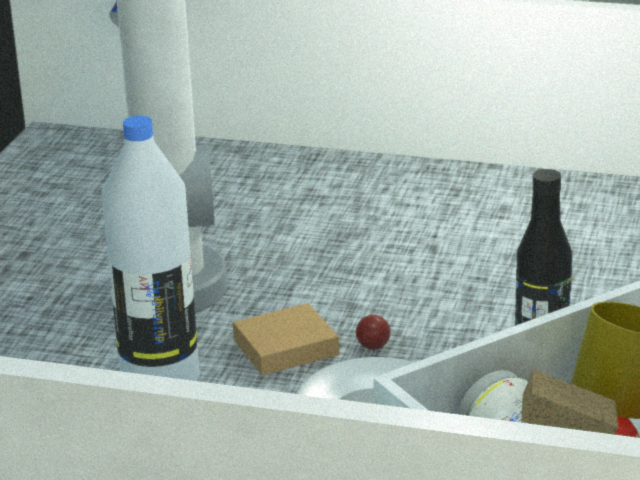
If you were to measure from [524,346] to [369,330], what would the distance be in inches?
9.05

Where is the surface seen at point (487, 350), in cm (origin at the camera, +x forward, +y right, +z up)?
(178.8, 16.9, -11.2)

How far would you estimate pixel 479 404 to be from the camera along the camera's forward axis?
1.739m

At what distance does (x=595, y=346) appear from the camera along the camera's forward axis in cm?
174.6

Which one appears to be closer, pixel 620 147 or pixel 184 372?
pixel 184 372

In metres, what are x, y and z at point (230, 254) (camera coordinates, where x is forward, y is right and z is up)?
(2.219, -0.112, -0.018)

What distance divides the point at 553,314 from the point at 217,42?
81.0 cm

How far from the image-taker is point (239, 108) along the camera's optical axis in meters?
2.492

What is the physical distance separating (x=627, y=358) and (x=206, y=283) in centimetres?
56.6

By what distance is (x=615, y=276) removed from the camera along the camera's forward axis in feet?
7.014

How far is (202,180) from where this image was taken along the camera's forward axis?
6.668ft

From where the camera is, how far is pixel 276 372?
1973 millimetres

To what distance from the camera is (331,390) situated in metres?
1.920

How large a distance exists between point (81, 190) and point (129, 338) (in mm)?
526

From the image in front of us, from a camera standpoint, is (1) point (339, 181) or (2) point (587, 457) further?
(1) point (339, 181)

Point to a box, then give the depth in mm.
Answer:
(285,338), 1988 mm

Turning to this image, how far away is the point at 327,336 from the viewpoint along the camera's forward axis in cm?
198.8

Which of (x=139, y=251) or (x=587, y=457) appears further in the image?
(x=139, y=251)
